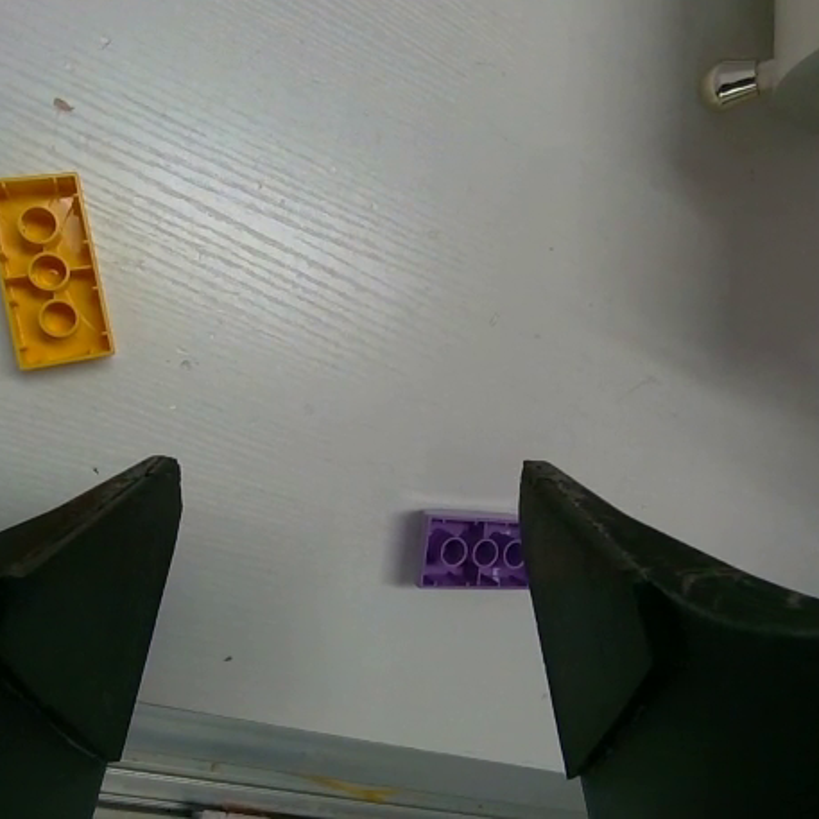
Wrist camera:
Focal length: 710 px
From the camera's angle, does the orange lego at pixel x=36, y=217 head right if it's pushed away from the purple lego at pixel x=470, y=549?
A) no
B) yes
A) no
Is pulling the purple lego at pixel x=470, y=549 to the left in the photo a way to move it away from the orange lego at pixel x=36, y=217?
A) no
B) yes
A) no
